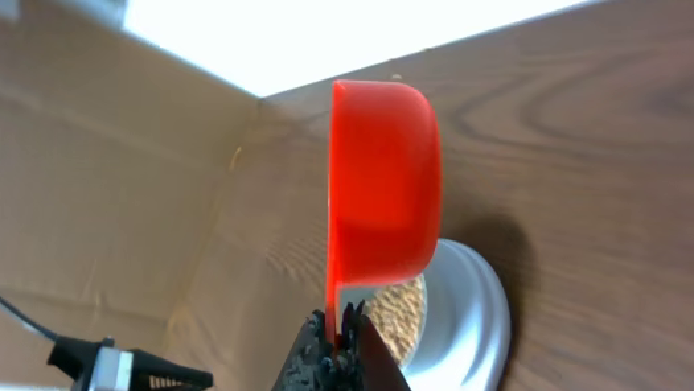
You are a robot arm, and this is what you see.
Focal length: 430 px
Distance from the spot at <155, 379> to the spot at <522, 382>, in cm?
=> It's about 32.0 centimeters.
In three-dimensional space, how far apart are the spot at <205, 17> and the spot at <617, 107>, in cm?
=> Around 62.8 centimeters, point to point.
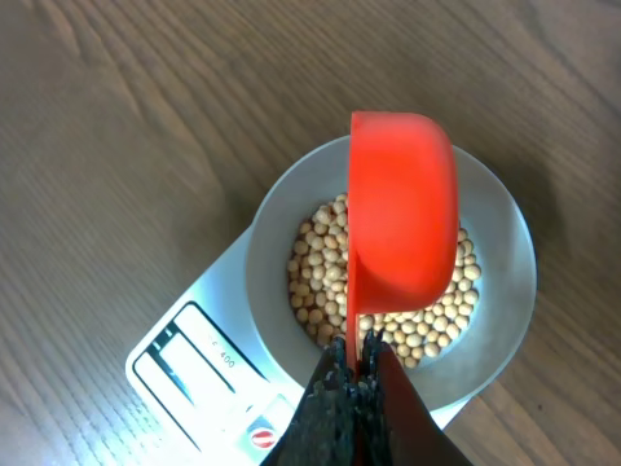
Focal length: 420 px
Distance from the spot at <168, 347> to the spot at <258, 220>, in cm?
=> It's about 11.2 centimeters.
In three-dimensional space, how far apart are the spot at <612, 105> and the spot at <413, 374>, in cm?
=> Around 21.4 centimeters, point to point.
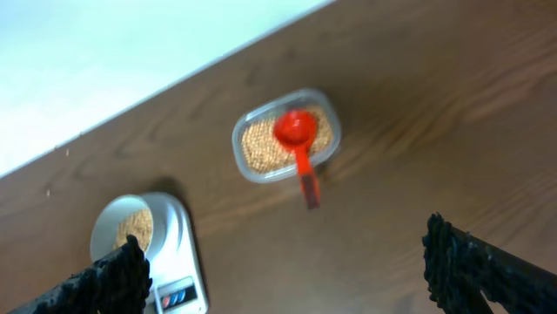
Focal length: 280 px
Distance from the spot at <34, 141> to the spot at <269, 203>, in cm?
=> It's about 58.3 centimeters.
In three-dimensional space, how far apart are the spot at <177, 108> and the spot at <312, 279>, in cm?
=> Around 43.1 centimeters, point to point.
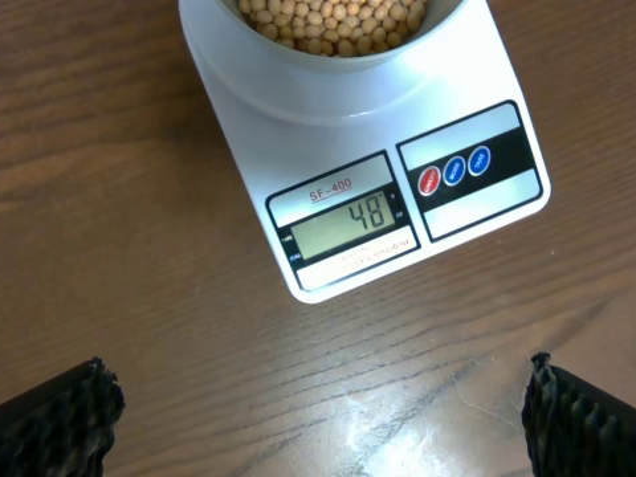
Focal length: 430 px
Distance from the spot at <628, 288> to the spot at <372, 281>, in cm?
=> It's about 15.0 centimeters.
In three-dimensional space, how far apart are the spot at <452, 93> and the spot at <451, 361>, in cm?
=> Around 14.6 centimeters, point to point.
